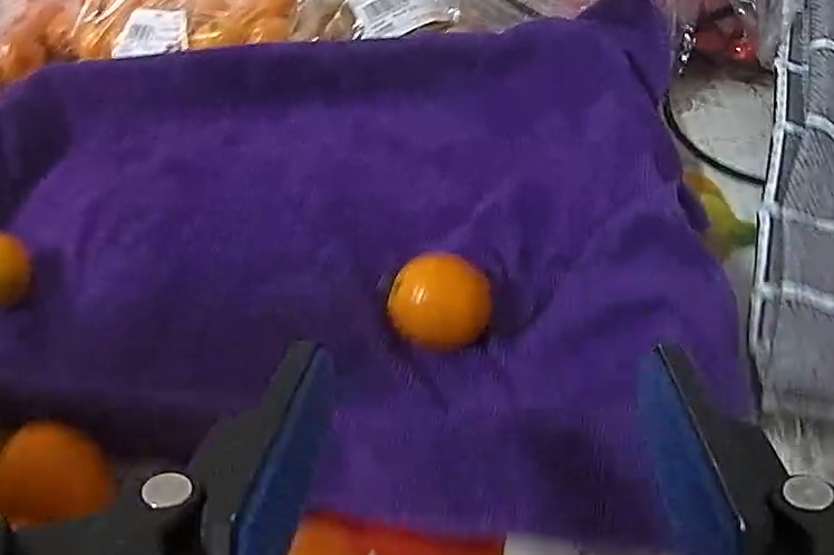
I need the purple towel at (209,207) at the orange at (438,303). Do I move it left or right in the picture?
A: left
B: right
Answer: B
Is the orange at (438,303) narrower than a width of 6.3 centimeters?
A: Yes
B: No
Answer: A
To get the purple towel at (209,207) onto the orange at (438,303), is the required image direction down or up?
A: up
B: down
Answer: B
